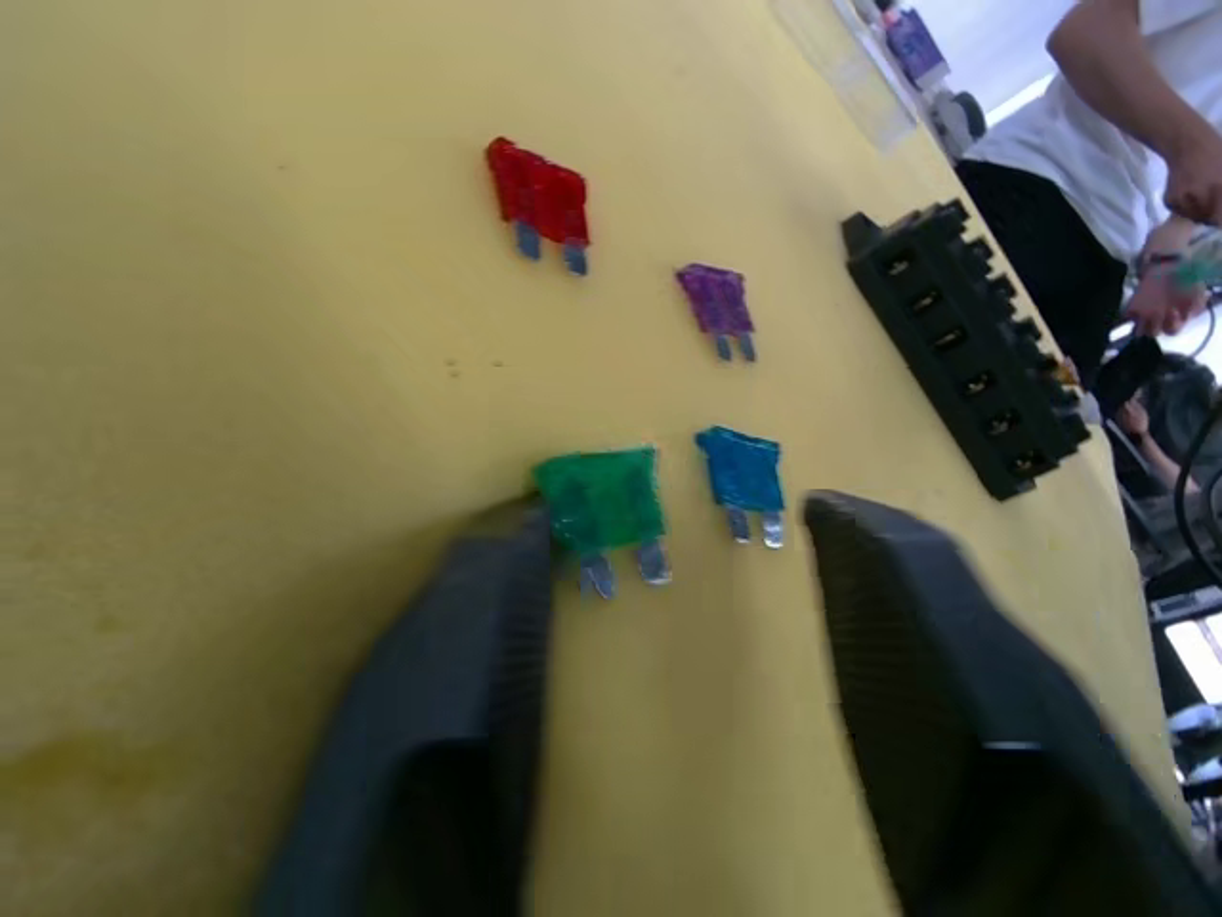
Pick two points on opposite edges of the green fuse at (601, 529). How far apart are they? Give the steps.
Physical size ≈ 1.9 cm
Opposite edges: (593, 453), (610, 597)
Apparent size = √((610 − 593)² + (597 − 453)²) = 145 px
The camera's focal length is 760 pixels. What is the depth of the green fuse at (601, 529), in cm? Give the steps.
Depth = focal length × physical size / apparent size = 760 × 1.9 / 145 = 10.0 cm
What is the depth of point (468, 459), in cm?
8.8
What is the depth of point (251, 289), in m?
0.077
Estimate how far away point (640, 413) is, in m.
0.118
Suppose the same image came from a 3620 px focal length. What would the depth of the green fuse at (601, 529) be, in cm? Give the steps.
Depth = focal length × physical size / apparent size = 3620 × 1.9 / 145 = 47.4 cm
